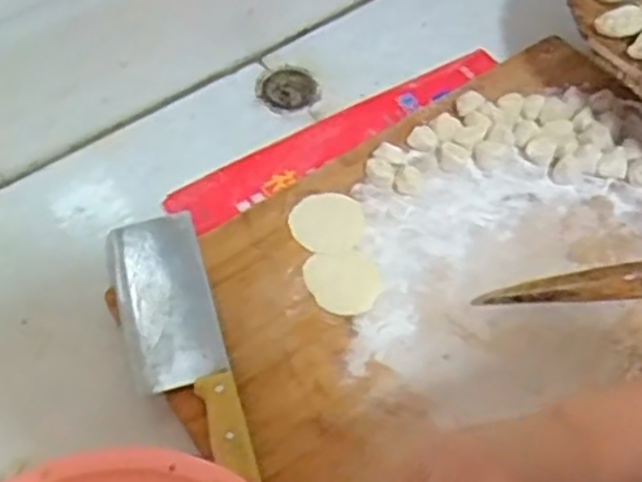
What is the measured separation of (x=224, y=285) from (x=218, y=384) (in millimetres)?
98

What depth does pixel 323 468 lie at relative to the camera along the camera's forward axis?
1.960 ft

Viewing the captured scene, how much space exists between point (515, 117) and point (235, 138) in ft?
0.977

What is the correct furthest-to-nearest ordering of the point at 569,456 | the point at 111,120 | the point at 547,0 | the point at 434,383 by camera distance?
1. the point at 547,0
2. the point at 111,120
3. the point at 434,383
4. the point at 569,456

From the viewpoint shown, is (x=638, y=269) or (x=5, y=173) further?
(x=5, y=173)

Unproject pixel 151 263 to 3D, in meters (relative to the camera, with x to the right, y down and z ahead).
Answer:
(-0.155, 0.021, 0.696)

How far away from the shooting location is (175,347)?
647 mm

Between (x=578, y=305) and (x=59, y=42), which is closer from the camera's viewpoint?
(x=578, y=305)

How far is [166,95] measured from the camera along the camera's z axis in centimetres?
85.6

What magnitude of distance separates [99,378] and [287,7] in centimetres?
48.2

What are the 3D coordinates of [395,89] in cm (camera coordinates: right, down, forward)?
(8.2, -16.9, 84.5)

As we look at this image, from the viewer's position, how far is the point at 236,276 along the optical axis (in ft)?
2.260

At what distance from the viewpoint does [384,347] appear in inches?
25.48

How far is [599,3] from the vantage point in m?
0.746

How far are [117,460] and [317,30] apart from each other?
0.576m

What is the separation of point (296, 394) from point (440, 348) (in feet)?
0.424

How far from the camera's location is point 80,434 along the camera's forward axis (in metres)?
0.647

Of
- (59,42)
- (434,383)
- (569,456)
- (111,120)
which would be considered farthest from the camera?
(111,120)

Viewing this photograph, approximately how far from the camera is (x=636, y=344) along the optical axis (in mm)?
647

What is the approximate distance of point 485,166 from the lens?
29.62 inches

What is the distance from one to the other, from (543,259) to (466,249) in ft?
0.233

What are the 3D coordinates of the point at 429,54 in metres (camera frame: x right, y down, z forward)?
(0.127, -0.220, 0.893)

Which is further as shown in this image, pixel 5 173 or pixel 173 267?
pixel 5 173
